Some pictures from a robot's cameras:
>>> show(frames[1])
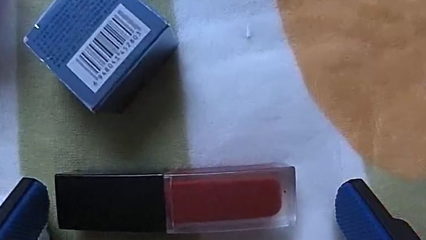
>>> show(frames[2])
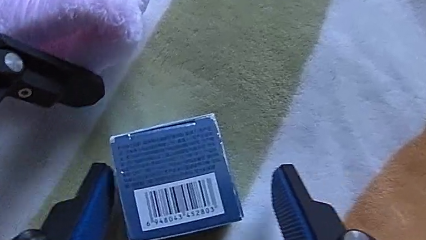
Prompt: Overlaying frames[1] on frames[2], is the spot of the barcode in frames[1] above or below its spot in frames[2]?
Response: above

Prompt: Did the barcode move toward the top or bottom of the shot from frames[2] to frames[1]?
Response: top

